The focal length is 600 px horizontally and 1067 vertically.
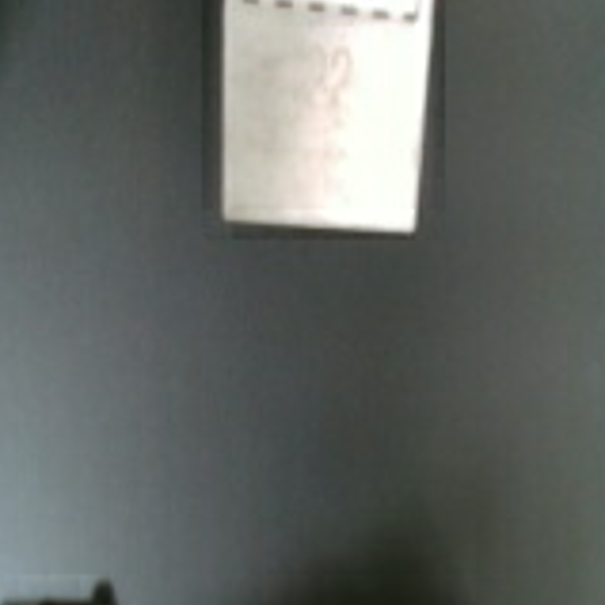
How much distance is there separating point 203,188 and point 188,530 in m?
0.045

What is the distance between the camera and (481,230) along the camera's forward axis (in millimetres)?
128

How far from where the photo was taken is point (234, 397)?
0.131 m

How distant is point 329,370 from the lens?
132 mm

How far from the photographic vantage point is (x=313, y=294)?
0.419 ft

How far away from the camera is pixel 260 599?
0.143 meters

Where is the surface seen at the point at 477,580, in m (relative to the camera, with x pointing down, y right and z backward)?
(0.039, 0.044, -0.147)

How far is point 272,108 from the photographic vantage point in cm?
8.8

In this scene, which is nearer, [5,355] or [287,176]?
[287,176]

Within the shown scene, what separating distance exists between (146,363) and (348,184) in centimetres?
5.6

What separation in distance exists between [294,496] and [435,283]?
4.2 centimetres

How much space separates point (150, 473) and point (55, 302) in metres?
0.028

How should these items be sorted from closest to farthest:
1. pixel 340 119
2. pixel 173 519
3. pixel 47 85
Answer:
pixel 340 119 < pixel 47 85 < pixel 173 519

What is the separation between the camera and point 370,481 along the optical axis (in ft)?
0.455

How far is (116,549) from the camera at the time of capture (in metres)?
0.136

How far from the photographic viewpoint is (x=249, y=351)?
12.9 centimetres

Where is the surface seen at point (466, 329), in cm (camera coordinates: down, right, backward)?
(0.3, 3.7, -13.2)

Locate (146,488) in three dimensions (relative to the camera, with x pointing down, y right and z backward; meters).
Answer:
(0.023, -0.034, -0.134)

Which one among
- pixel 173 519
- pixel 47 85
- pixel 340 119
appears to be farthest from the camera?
pixel 173 519

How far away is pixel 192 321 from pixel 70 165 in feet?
0.094

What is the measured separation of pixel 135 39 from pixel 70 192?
0.021 meters

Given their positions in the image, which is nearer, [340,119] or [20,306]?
[340,119]
